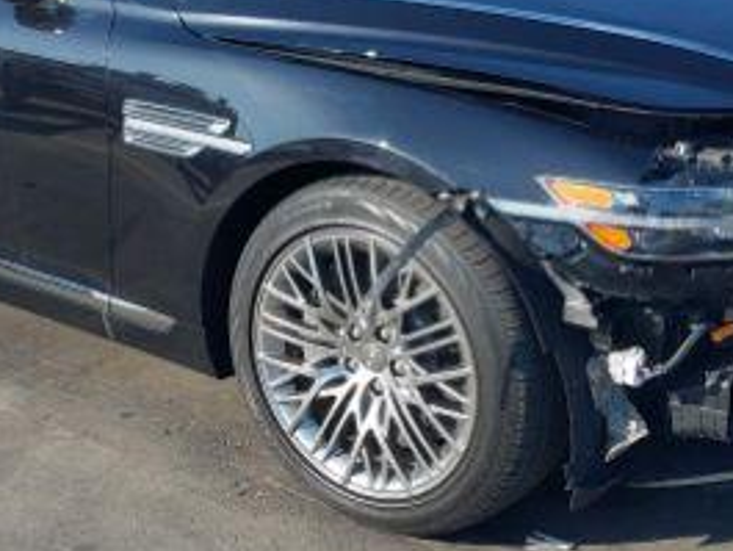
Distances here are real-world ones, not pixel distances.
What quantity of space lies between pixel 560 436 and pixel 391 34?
0.94 metres

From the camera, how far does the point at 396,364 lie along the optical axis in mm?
3439

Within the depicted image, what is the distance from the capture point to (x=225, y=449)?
3991mm

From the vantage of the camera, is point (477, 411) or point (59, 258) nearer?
point (477, 411)

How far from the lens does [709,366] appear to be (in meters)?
3.22

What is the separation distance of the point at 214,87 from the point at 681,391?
1249mm

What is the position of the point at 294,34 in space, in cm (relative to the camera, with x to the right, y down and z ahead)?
(-16, -55, 349)

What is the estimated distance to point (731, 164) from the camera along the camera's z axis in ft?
10.3

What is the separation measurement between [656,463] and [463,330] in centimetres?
88

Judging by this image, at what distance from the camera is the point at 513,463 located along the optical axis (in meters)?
3.31

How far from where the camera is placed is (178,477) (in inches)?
151

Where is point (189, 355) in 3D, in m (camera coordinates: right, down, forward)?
(-0.44, 0.20, 3.84)

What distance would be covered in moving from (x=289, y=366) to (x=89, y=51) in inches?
36.9

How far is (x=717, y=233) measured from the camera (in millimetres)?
3090

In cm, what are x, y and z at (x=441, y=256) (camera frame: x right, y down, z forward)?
(16, -4, 326)

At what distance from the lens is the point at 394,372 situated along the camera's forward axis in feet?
11.3

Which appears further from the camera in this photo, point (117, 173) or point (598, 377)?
point (117, 173)

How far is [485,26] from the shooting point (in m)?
3.34

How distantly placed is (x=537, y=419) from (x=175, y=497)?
98cm

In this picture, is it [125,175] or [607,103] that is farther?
[125,175]

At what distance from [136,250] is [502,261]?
1.04 meters
